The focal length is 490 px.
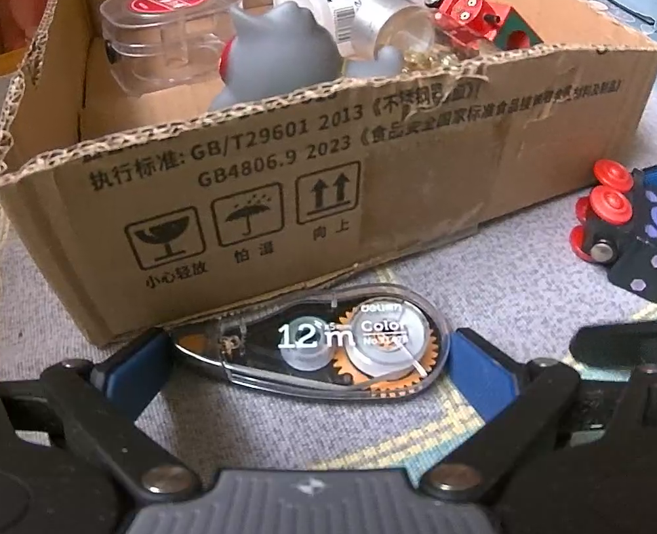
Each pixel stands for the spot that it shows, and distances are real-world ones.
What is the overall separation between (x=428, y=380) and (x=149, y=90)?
182 millimetres

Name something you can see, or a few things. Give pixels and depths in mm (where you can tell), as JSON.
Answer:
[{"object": "clear correction tape dispenser", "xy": [317, 350]}, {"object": "cardboard box", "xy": [448, 186], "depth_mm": 155}, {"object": "clear case", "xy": [169, 35]}, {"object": "red toy car", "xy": [474, 19], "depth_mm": 192}]

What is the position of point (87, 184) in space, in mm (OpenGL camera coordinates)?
(-55, 18, -101)

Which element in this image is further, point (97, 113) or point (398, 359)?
point (97, 113)

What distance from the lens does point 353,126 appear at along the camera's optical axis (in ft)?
0.397

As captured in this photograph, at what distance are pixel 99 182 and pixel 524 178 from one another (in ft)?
0.481

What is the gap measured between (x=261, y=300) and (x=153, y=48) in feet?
0.445

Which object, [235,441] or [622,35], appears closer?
[235,441]

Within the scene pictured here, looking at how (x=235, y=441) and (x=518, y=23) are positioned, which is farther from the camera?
(x=518, y=23)

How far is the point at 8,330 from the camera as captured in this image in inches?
5.87

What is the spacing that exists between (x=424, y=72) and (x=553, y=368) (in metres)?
0.082

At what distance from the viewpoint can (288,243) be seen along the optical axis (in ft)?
0.473

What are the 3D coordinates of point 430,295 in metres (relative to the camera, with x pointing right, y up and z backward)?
(0.036, -0.010, -0.169)

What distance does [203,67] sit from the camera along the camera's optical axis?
21.7 cm

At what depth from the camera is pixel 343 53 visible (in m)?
0.234

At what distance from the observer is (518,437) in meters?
0.071

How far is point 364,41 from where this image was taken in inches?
8.16

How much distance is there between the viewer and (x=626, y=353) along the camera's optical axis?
13.7 centimetres
